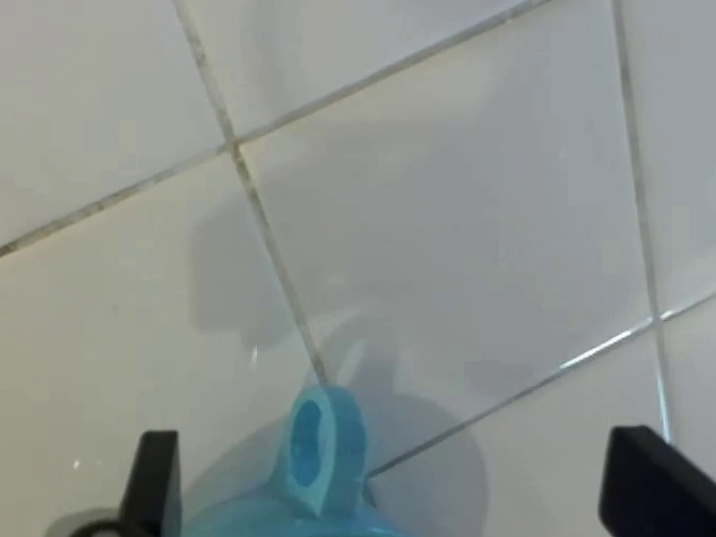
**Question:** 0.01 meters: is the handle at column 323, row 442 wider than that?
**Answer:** yes

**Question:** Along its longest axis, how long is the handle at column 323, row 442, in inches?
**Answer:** 1.5 inches

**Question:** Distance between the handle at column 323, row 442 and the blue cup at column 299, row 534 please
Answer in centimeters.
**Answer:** 2.7 centimeters

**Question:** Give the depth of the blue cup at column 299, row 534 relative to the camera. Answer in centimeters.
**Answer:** 22.4 centimeters

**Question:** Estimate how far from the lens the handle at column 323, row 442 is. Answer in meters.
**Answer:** 0.229 meters

